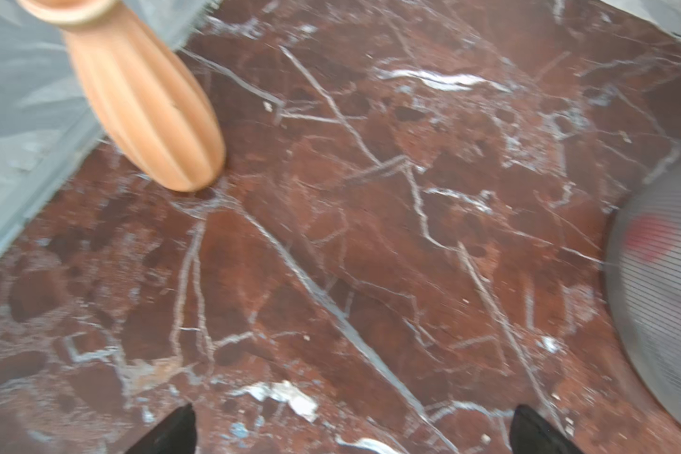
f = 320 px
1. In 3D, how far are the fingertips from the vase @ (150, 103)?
17.2 centimetres.
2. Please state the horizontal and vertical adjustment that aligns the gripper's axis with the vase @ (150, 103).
10.1 centimetres left / 7.5 centimetres up.
